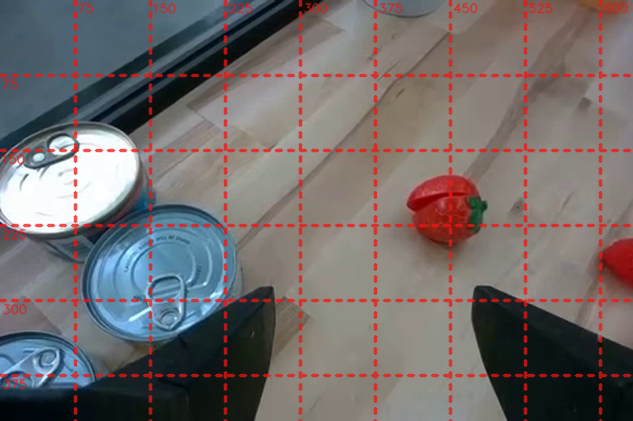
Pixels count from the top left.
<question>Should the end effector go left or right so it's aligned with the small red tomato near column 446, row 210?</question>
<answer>right</answer>
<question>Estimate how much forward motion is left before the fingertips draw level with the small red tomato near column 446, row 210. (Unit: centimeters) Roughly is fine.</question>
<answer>15</answer>
